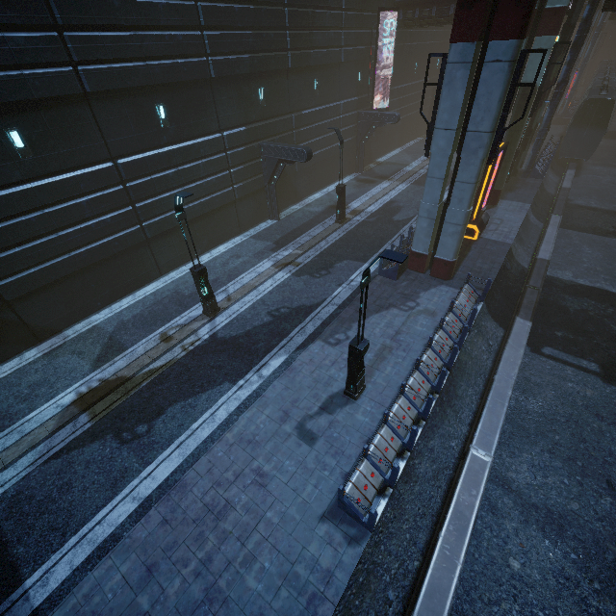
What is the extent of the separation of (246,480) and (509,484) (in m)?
7.83

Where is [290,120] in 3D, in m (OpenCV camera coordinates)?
(-1.17, -12.28, 20.20)

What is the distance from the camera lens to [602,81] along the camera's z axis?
33031 millimetres

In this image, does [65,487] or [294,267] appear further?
[294,267]

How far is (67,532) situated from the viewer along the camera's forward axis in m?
7.92

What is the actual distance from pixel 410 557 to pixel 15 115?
59.7ft

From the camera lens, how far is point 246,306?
14.6 m

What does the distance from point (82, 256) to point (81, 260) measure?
17 cm

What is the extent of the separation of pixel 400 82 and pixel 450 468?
34771 mm

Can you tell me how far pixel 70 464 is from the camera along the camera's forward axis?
927 cm

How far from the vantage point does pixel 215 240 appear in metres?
19.0

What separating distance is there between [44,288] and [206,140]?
10.2 meters

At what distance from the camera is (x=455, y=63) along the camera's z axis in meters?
10.6

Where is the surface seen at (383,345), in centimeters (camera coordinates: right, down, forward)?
(303, 149, 1234)

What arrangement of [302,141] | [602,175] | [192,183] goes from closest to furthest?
[192,183] < [302,141] < [602,175]

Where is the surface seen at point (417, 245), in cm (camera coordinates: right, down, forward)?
(540, -307, 1522)

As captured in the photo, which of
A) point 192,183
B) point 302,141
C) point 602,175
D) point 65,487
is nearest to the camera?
point 65,487

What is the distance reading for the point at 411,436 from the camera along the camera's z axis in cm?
852

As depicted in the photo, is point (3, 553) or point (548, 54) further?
point (548, 54)

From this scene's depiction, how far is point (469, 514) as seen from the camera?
26.7 feet

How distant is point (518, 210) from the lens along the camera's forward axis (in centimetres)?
2123

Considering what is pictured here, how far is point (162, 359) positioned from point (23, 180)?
8.20 meters
